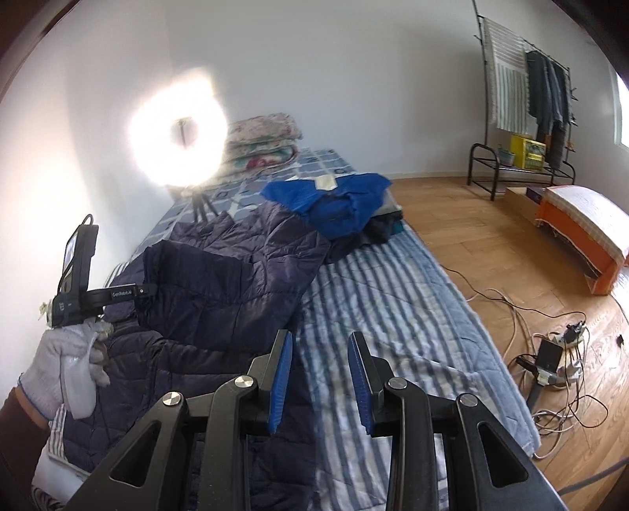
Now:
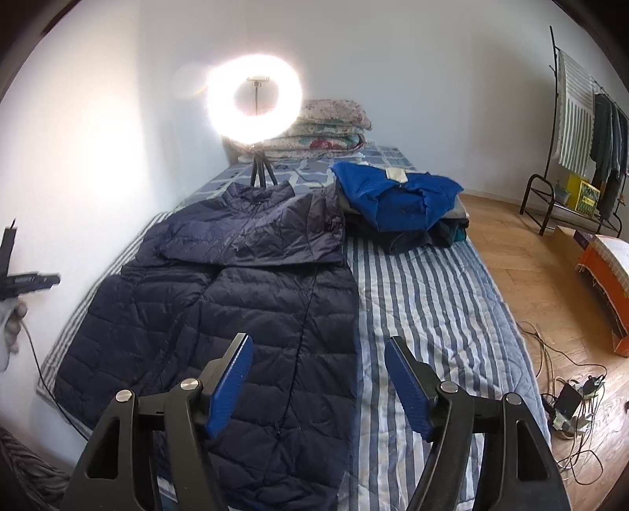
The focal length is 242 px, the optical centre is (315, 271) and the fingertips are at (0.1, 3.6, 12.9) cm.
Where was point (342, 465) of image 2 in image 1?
[310, 464]
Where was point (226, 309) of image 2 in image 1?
[188, 348]
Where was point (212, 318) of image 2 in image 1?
[178, 359]
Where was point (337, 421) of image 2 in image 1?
[300, 428]
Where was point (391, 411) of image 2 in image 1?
[349, 410]
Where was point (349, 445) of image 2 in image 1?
[315, 446]
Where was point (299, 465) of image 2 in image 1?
[276, 471]
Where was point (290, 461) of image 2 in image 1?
[268, 469]
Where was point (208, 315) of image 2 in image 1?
[175, 356]
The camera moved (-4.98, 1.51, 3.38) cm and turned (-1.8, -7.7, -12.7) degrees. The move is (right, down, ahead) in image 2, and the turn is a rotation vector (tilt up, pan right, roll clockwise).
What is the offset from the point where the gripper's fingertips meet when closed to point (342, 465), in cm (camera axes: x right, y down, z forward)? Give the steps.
Match in image 1: (310, 464)
Lens distortion: too large to triangulate
Depth ≈ 18.7 cm
Right of the camera ≈ 2.7 cm
Down from the camera ≈ 19.8 cm
From the fingertips = (right, down, depth) − fingertips = (2.7, 19.8, 18.7) − (0.1, 3.6, 12.9) = (2.6, 16.2, 5.8) cm
Would closing now pinch that exact spot? no
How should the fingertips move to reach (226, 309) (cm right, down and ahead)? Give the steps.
Match in image 1: (188, 348)
Lens distortion: too large to triangulate
Depth ≈ 34.6 cm
Right of the camera ≈ -13.5 cm
Down from the camera ≈ 5.8 cm
From the fingertips = (right, down, depth) − fingertips = (-13.5, 5.8, 34.6) − (0.1, 3.6, 12.9) = (-13.6, 2.2, 21.7) cm
Would closing now pinch that exact spot? no
